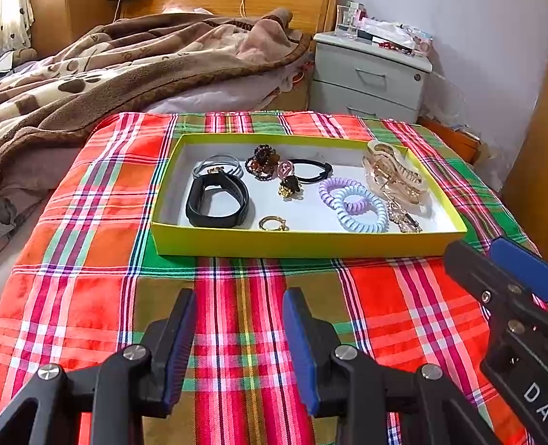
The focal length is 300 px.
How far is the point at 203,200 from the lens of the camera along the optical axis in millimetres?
271

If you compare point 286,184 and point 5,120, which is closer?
point 286,184

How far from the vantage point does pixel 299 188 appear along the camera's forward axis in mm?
288

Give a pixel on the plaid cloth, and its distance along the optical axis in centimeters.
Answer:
(234, 351), 17.2 centimeters

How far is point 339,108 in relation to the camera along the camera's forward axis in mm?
950

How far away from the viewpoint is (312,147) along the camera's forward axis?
1.087ft

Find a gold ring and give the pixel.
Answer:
(273, 222)

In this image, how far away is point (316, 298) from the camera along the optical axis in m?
0.206

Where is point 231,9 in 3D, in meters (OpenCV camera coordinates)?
(-0.185, -1.091, 1.210)

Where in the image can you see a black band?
(217, 202)

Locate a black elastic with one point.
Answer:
(310,170)

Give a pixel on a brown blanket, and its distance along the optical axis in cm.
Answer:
(4, 121), 46.7 cm

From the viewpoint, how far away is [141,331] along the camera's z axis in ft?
0.556

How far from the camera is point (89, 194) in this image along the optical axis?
10.23 inches

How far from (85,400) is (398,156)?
1.119ft

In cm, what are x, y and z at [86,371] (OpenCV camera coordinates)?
(-5.4, 4.5, 6.6)

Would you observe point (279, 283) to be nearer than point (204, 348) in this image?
No

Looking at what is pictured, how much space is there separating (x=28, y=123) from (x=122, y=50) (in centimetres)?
62.5

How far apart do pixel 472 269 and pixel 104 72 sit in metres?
0.951

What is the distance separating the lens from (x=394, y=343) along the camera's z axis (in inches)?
7.30

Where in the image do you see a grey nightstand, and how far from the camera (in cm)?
(372,78), 84.0 cm

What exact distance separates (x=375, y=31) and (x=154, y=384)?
1.191 meters

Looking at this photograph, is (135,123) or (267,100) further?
(267,100)
